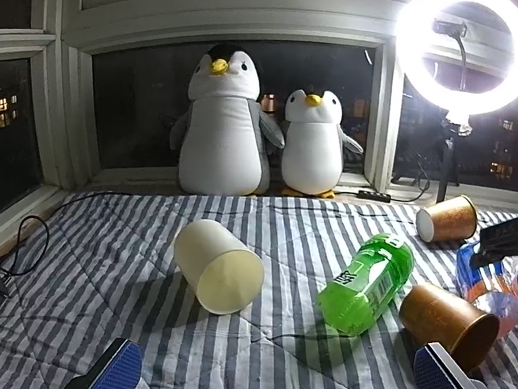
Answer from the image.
Q1. To push the green bottle at (356, 298) off the nearer of the photo's left and right edges, which side of it do I poke, left or right?
A1. left

Q2. Which border of the image, left or right, is nearer to the green bottle at (356, 298)?
A2. right

Q3. Tap the white cup at (223, 274) on its side nearest the gold cup at (431, 312). Does it scoot left or right as the camera sees it?
A3. left

Q4. If the gold cup at (431, 312) had been mistakenly moved to exactly where the white cup at (223, 274) is, which way would it need to go back in the image, right or left?
A4. right

